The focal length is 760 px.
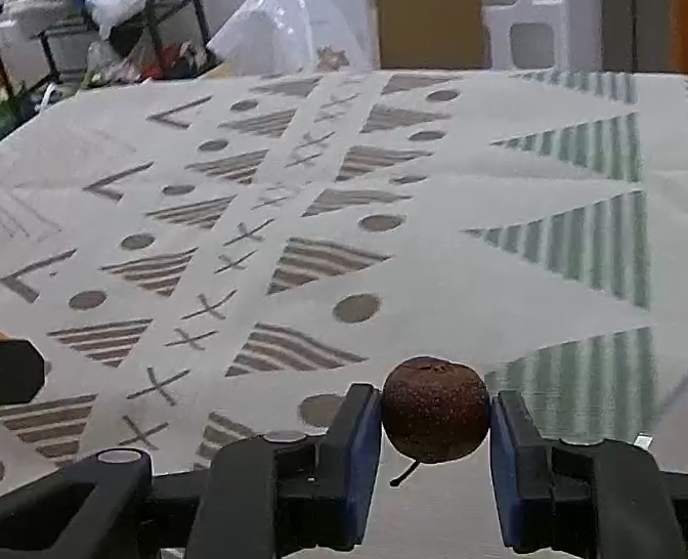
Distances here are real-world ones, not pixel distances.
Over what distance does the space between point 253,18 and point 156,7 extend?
34.5 cm

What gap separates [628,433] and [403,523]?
0.073 meters

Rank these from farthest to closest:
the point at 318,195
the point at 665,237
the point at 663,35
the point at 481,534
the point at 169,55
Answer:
the point at 169,55
the point at 663,35
the point at 318,195
the point at 665,237
the point at 481,534

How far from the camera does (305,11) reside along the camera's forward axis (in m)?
1.580

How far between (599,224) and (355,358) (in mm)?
116

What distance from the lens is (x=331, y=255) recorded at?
0.315m

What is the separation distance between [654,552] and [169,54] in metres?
1.992

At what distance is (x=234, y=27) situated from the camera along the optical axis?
1.623 m

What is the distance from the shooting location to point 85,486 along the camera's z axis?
8.7cm

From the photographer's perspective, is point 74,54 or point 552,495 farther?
point 74,54

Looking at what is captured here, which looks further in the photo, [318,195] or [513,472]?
[318,195]

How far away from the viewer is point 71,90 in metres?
1.793

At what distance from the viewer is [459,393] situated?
133mm

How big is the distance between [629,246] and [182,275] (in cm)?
19.0

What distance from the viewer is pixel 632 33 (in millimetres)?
1519

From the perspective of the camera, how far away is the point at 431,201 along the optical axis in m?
0.336

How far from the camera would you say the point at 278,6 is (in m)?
1.611

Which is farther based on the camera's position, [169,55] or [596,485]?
[169,55]

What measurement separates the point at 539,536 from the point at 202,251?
0.889 feet

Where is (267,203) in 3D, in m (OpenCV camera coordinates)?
(-0.037, -0.036, 0.366)

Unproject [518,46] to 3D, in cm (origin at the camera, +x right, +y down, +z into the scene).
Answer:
(38.1, -51.5, 160.7)

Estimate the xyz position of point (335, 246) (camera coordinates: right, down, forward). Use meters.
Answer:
(-0.004, -0.014, 0.319)

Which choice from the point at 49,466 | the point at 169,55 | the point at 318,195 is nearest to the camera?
the point at 49,466
